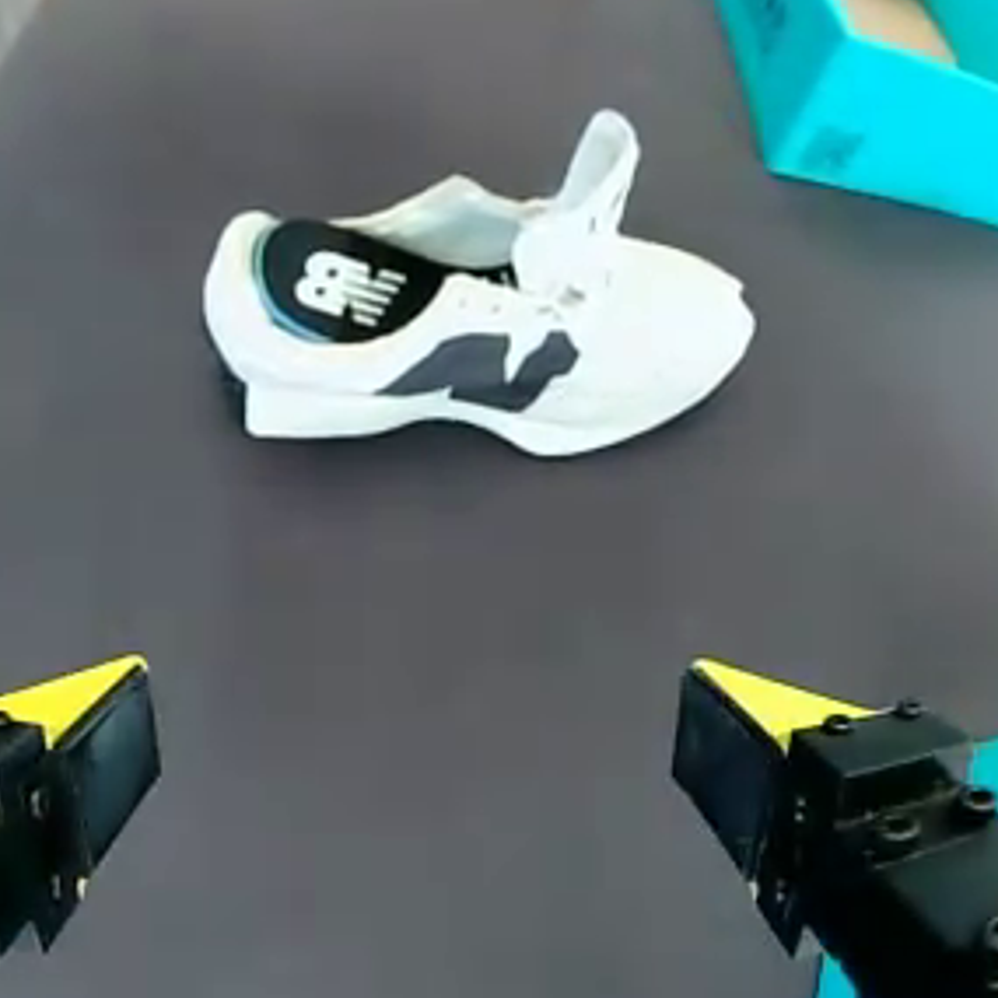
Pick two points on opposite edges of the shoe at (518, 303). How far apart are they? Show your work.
True span ≈ 24.4 cm
Edges: (242, 382), (686, 256)
Span in the image = √((686 − 242)² + (382 − 256)²) = 462 px
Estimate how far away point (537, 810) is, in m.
0.32
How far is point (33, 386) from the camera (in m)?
0.41
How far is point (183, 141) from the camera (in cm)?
48.5
